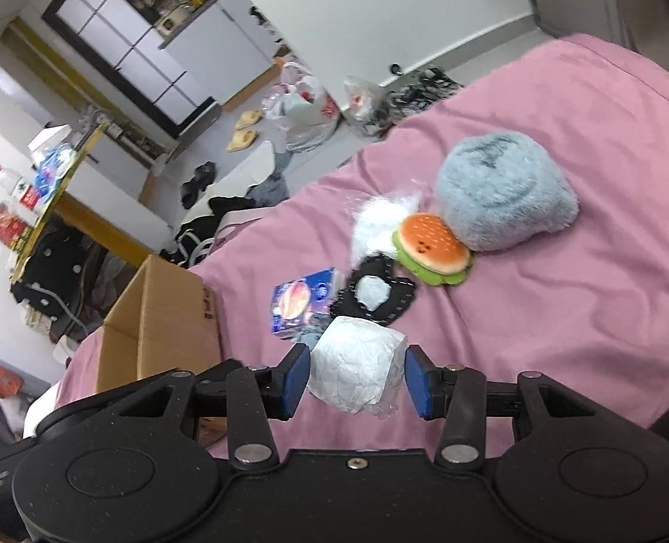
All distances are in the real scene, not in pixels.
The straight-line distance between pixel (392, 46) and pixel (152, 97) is 93.2 inches.
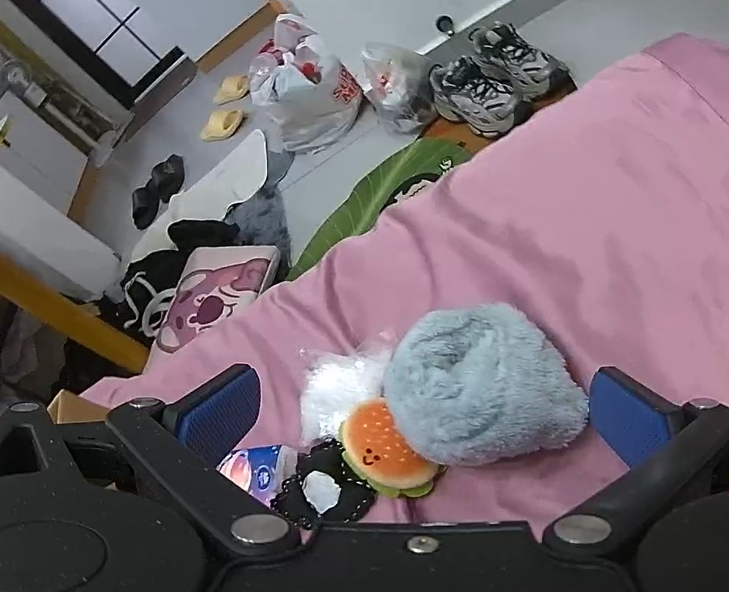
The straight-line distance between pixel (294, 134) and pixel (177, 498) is 54.9 inches.
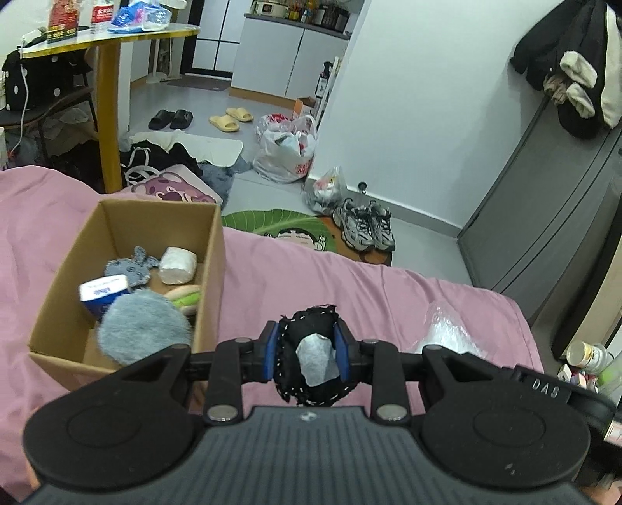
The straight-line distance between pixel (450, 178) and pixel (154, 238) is 53.3 inches.
